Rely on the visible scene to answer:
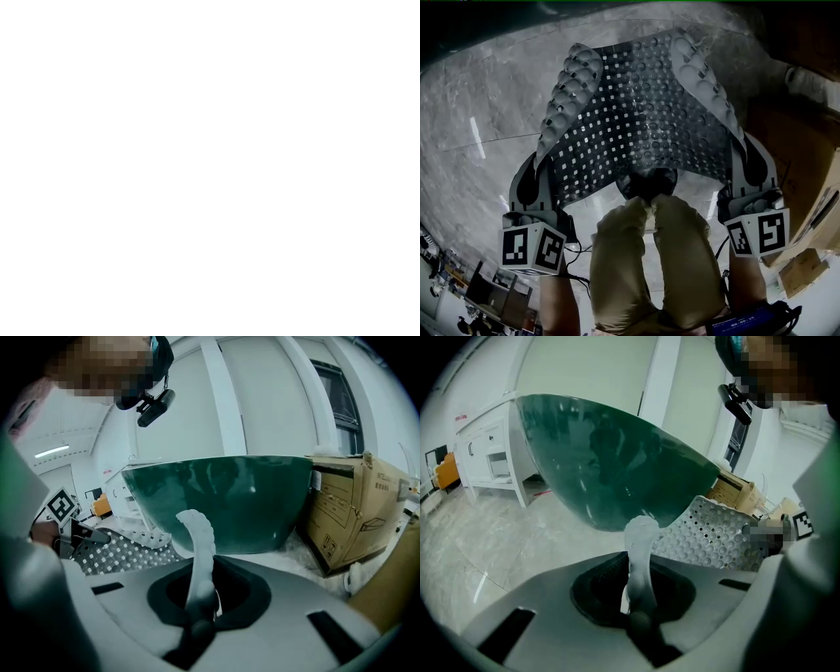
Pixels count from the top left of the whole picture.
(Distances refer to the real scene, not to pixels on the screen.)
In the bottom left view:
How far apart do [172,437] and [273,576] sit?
1.184 meters

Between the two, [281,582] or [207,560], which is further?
[207,560]

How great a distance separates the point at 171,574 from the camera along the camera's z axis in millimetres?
60

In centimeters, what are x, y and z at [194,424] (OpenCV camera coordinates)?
(-16.7, -74.7, 74.8)

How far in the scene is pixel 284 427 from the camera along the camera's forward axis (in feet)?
1.904

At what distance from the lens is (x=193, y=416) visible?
719mm

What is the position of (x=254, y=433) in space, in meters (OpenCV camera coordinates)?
(0.348, -0.598, 0.681)

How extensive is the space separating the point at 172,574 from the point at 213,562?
47 millimetres

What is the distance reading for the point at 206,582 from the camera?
0.275 feet

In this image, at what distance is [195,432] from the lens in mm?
778

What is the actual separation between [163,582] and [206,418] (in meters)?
1.045

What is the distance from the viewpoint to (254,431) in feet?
2.203

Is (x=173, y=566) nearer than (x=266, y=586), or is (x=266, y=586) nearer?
(x=266, y=586)

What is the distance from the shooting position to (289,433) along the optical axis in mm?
583

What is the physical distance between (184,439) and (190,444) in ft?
0.317

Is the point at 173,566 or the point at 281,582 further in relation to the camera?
the point at 173,566

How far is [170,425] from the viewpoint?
81.2cm
